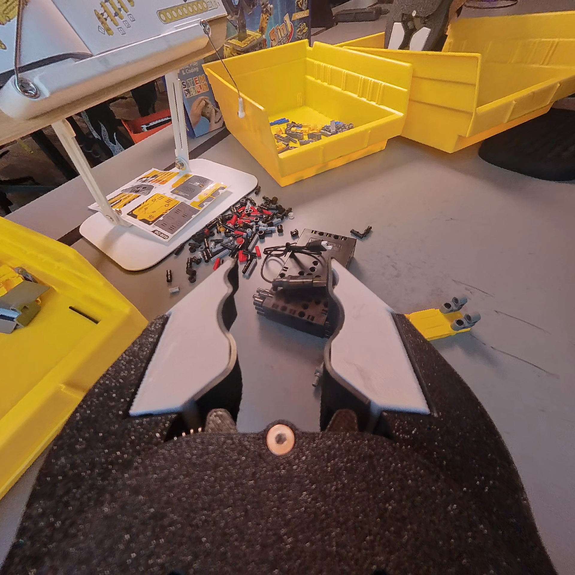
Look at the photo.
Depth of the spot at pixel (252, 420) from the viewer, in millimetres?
178 millimetres
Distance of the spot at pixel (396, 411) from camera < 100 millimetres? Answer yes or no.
yes
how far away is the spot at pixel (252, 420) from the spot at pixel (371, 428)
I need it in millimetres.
135 millimetres
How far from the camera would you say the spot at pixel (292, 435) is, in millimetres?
55 millimetres
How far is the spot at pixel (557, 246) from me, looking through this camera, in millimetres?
242 millimetres
